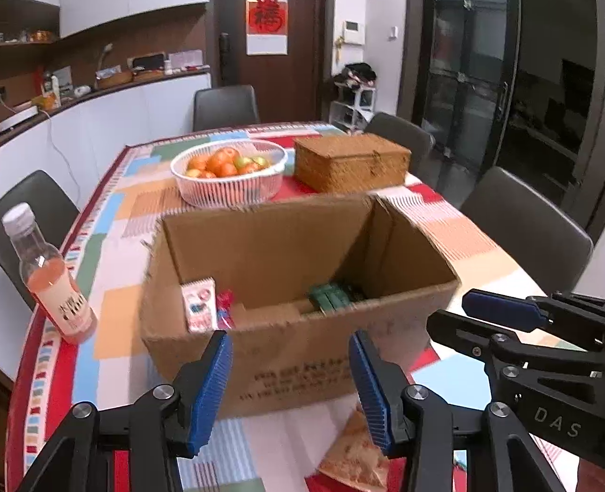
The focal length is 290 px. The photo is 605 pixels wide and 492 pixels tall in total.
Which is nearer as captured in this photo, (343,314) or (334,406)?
(343,314)

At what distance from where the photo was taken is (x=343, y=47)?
6.514 feet

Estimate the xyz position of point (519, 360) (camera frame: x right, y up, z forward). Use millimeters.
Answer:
(86, -43, 84)

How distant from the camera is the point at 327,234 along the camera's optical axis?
318 mm

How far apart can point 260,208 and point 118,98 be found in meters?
1.878

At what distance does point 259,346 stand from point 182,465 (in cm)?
16.9

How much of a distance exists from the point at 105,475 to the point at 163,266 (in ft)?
0.694

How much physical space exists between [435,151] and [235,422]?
1.962m

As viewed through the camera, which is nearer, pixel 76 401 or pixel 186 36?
pixel 76 401

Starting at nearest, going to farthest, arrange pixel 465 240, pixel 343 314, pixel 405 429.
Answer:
pixel 405 429, pixel 343 314, pixel 465 240

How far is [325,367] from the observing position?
212 millimetres

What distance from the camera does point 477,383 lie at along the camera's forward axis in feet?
0.908

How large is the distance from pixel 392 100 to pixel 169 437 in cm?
223.9

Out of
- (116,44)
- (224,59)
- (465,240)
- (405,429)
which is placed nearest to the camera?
(405,429)

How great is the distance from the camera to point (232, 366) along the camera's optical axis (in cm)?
17.9

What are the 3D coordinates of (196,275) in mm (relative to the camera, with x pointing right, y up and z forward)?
(-116, -32, 302)

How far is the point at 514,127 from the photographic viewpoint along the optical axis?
2.312 metres

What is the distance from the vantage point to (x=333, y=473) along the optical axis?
19.5 cm

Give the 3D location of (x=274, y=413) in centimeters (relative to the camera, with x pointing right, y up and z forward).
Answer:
(-2.6, -16.7, 25.4)

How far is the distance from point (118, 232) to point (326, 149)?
0.463 m

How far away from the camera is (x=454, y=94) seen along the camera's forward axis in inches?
56.29

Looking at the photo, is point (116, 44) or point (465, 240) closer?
point (465, 240)

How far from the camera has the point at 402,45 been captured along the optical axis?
5.135 feet
